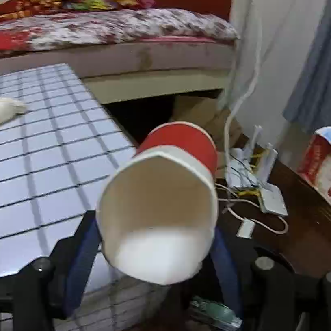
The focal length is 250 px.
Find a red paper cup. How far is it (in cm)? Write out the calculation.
Location: (159, 211)
Opposite edges: (98, 203), (217, 203)
Apparent size = 217 - 98 = 119 px
True size: about 5.3 cm
Depth = focal length * true size / apparent size = 250 * 5.3 / 119 = 11.1 cm
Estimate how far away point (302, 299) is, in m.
0.06
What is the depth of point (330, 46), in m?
0.52
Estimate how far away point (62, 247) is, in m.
0.09
